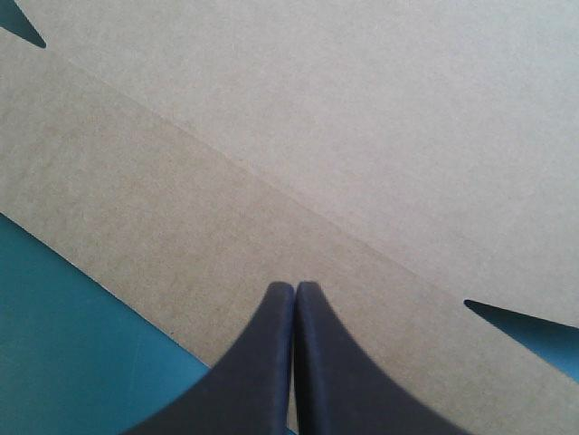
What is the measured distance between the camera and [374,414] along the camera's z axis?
6.4cm

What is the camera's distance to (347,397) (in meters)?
0.069

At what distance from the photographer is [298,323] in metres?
0.099

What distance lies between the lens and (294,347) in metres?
0.105

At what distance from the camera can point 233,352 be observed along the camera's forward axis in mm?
83

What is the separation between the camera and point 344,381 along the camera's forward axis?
0.074 meters

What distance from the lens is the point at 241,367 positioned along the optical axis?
0.078m
